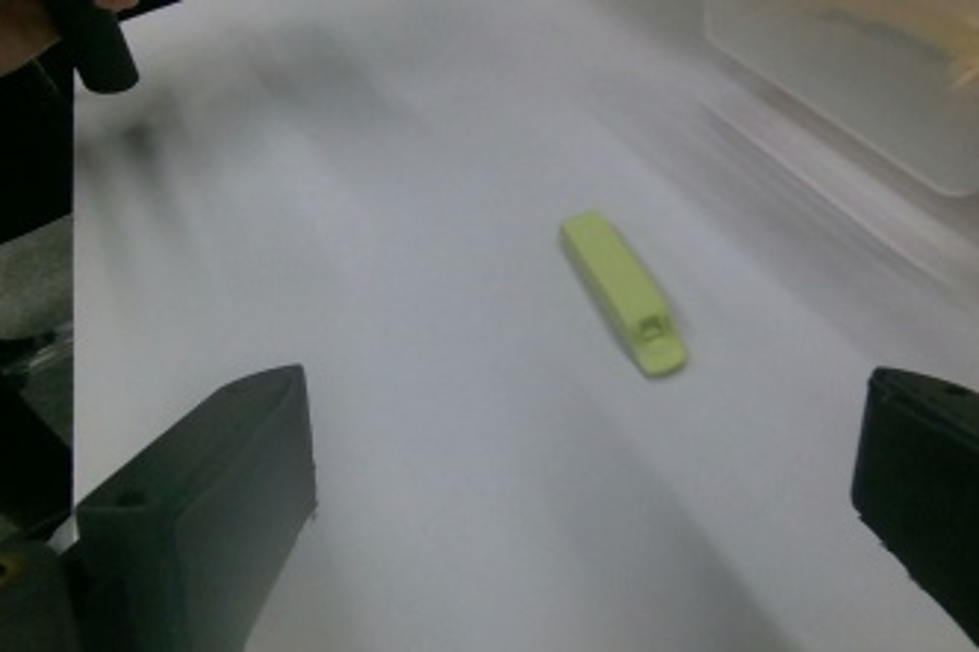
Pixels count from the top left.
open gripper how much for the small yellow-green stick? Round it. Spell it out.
two centimetres

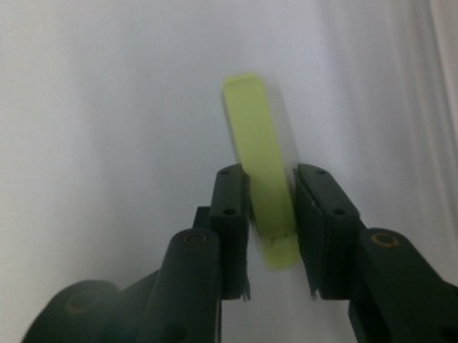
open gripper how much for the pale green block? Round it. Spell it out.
one centimetre

